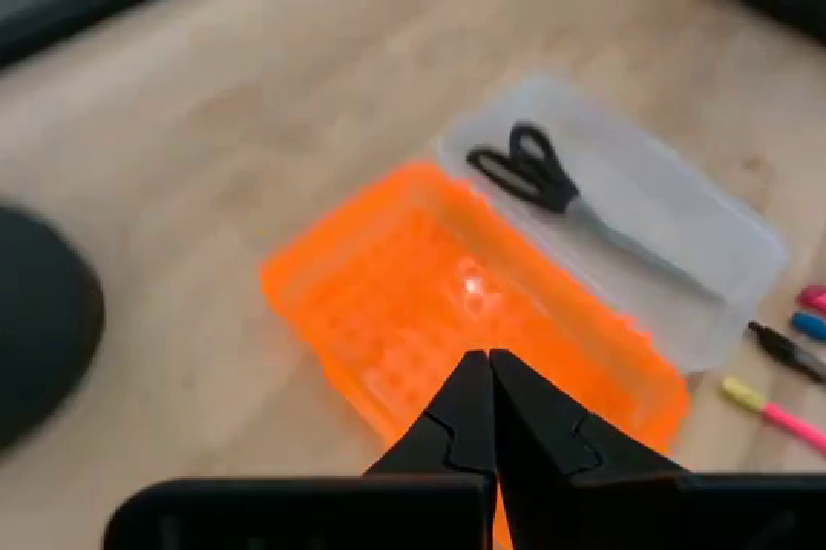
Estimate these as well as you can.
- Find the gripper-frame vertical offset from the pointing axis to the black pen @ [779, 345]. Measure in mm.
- down by 95 millimeters
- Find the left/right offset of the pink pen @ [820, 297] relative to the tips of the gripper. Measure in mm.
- right by 260 millimeters
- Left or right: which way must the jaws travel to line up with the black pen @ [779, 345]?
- right
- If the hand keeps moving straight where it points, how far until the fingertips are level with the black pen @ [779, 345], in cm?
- 19.1 centimeters
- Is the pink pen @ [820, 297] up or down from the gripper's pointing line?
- down
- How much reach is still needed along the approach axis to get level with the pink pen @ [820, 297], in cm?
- 22.6 centimeters
